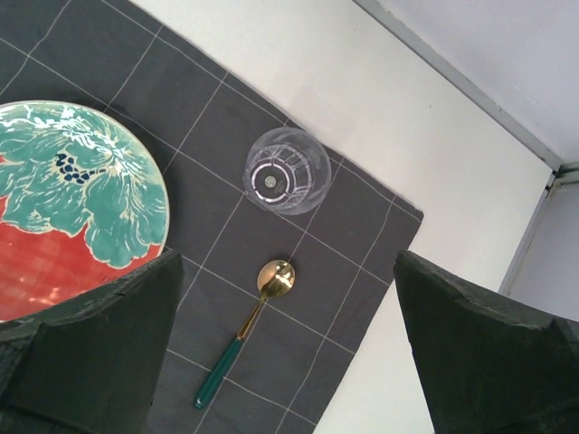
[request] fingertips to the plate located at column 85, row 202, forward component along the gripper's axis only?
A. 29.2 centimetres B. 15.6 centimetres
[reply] B
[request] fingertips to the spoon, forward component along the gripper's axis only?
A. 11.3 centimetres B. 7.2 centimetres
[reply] A
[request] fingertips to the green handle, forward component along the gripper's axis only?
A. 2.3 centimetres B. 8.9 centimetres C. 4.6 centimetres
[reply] A
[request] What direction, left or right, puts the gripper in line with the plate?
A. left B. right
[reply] A
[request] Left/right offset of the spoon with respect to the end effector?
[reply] 1.5 centimetres to the left
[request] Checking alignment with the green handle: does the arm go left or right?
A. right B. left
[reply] B
